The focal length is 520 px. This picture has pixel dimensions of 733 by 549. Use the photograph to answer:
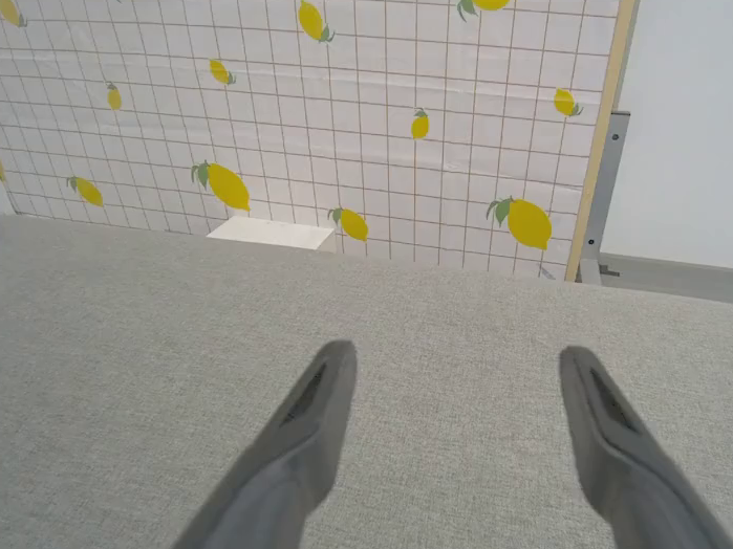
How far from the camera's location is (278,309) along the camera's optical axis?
15.20 inches

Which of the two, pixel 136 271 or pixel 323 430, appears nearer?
pixel 323 430

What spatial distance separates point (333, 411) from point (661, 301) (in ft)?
1.278

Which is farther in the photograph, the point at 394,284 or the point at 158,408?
the point at 394,284

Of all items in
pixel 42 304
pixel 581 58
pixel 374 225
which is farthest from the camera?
pixel 374 225

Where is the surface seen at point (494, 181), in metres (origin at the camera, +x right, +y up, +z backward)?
(0.222, 0.160, -0.882)

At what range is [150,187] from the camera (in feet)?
3.707

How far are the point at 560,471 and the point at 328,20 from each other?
31.52 inches

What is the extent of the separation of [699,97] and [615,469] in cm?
103.4

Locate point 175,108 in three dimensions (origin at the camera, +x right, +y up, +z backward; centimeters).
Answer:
(-34.6, 30.4, -102.0)

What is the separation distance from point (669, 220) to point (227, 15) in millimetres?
899

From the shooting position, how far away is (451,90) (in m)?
0.836

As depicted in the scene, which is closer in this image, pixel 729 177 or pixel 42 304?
pixel 42 304

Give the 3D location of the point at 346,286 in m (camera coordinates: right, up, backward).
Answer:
(-0.015, -0.010, -0.418)

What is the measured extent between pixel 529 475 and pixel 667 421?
0.318 feet

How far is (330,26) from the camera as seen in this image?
33.63 inches

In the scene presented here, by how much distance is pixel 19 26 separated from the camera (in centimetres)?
103.7

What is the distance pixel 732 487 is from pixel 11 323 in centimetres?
46.1

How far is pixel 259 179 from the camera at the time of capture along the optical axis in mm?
1037

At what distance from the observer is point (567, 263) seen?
0.905 metres

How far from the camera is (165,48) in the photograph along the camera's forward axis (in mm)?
965

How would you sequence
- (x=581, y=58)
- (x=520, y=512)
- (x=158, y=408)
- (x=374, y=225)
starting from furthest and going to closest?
1. (x=374, y=225)
2. (x=581, y=58)
3. (x=158, y=408)
4. (x=520, y=512)

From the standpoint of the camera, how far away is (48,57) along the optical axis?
1.052m
